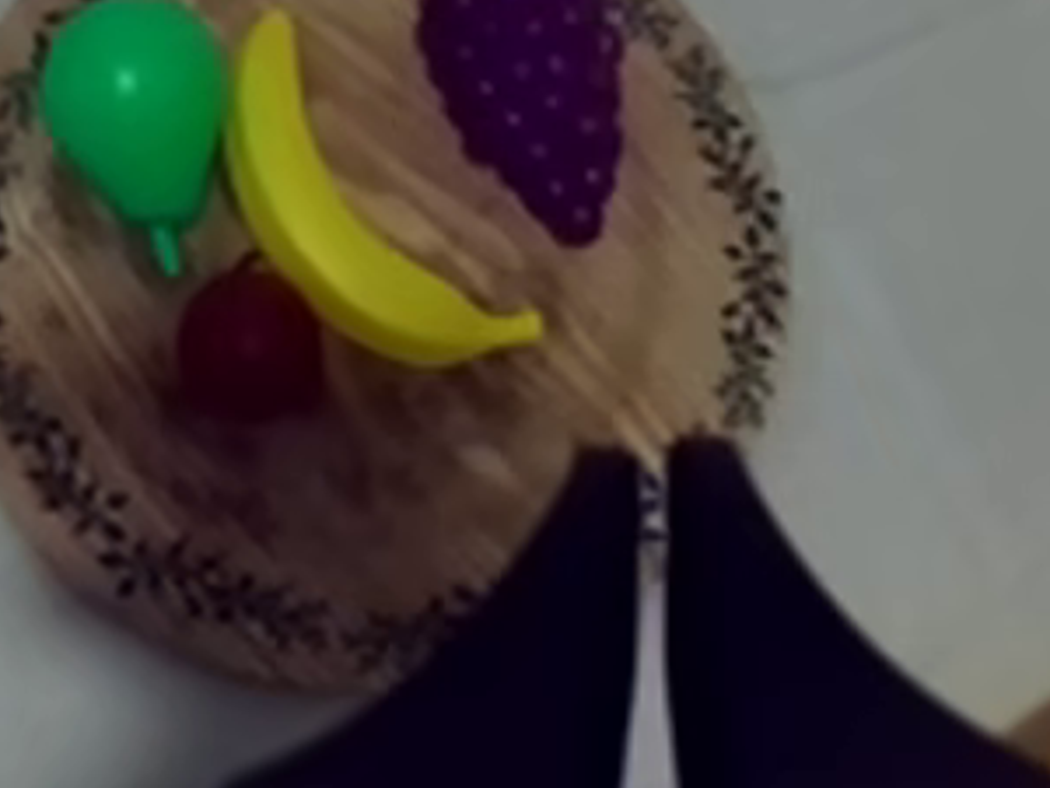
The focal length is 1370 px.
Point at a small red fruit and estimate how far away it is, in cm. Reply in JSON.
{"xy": [246, 323], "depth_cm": 39.9}
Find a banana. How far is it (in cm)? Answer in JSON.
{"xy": [362, 281], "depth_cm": 42.4}
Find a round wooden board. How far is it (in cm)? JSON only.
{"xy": [295, 544], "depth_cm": 41.9}
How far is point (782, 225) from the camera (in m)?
0.504
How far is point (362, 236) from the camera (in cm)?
42.9
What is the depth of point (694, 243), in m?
0.495
